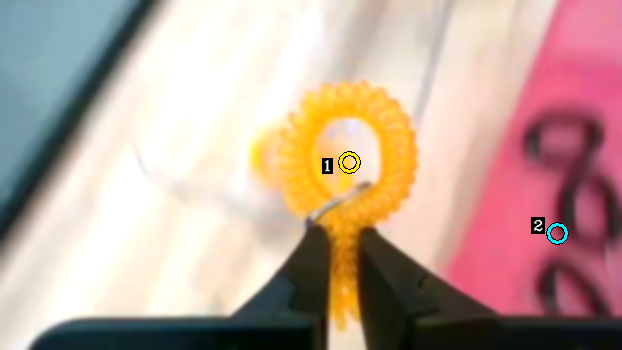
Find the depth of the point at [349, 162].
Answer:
approximately 311 millimeters
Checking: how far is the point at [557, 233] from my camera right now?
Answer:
approximately 254 millimeters
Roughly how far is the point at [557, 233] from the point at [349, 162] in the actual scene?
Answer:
approximately 159 millimeters
